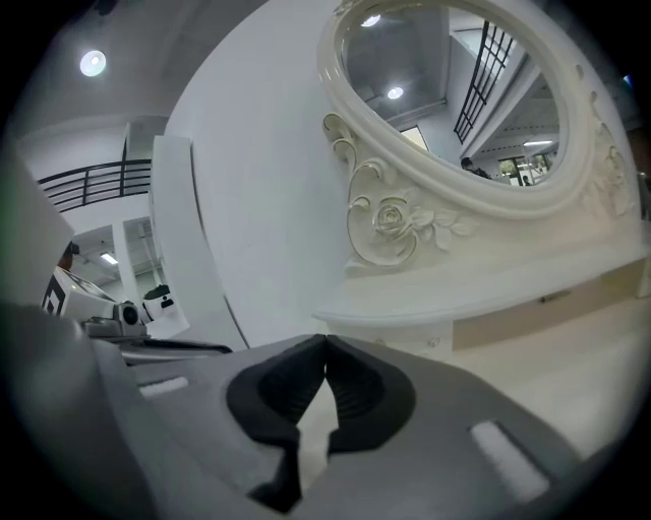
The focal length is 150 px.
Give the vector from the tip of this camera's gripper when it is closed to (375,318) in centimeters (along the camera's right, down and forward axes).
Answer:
(6.0, 1.0, 4.8)

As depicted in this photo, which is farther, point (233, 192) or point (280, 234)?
point (233, 192)

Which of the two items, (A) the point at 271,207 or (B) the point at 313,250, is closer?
(B) the point at 313,250

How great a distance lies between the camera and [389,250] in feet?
0.848

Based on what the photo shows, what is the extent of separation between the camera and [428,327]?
143mm

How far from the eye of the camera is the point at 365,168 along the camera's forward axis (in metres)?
0.230

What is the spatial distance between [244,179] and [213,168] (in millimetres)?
322

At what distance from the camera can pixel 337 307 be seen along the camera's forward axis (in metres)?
0.210

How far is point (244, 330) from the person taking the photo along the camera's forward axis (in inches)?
30.38

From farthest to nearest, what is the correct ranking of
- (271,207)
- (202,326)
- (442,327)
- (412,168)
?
(202,326)
(271,207)
(412,168)
(442,327)

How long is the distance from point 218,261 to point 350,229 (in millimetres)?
778

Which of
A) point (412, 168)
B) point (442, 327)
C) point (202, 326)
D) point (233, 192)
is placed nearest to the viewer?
point (442, 327)

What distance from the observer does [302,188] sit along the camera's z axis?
35.8cm

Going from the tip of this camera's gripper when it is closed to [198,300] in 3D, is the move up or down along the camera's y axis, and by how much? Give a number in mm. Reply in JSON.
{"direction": "down", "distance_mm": 163}

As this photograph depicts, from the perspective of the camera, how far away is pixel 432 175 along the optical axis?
18.0cm

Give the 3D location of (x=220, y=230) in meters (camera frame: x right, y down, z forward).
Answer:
(-0.504, -0.142, 0.635)

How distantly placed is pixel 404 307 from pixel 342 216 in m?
0.231

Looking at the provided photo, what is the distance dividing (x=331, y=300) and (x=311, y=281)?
0.179 meters

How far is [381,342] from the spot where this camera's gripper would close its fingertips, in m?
0.113

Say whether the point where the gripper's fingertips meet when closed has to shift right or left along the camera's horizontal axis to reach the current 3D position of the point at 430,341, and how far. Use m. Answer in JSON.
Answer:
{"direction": "right", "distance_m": 0.127}

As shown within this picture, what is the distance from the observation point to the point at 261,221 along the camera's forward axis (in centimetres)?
46.4

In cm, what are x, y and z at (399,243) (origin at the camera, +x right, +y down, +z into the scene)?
(12.2, -2.8, 24.3)

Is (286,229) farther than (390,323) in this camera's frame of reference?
Yes

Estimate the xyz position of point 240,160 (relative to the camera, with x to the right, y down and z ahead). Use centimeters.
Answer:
(-31.1, -35.8, 45.5)

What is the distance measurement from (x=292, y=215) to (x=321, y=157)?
16.3cm

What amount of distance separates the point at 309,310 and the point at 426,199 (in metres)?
0.400

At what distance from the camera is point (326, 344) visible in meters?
0.101
